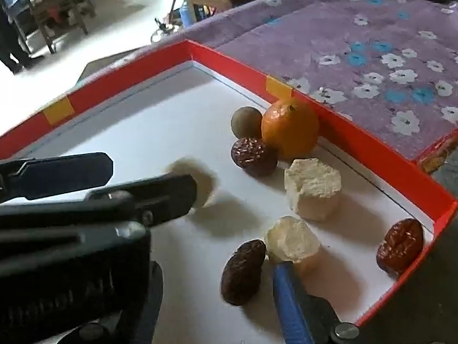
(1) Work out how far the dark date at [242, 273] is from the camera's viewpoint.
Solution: Approximately 0.130m.
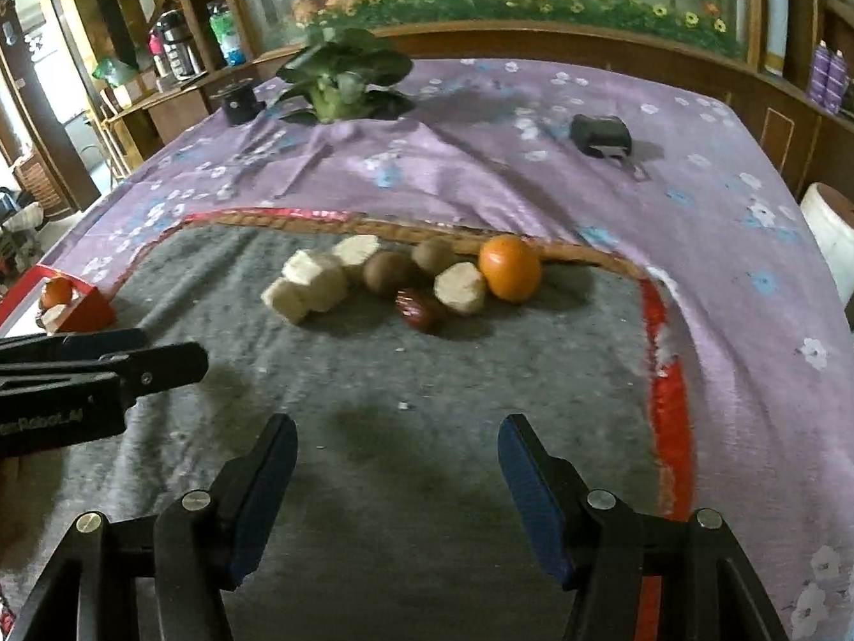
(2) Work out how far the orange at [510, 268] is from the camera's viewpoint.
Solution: Approximately 0.177m.
